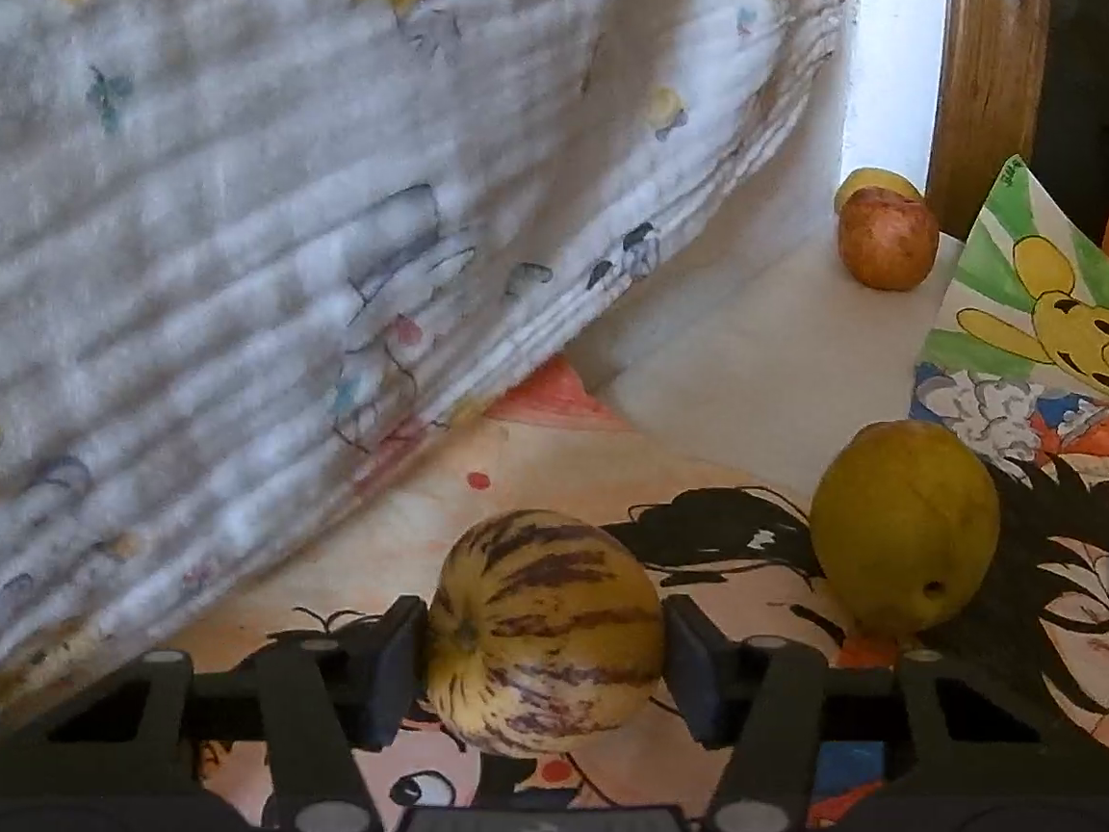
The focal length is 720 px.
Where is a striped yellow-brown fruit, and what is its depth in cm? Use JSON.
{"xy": [544, 616], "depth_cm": 12.2}
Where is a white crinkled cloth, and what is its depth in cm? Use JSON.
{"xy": [212, 130], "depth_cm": 9.6}
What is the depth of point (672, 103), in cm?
21.9
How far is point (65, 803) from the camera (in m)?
0.05
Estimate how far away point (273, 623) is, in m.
0.17
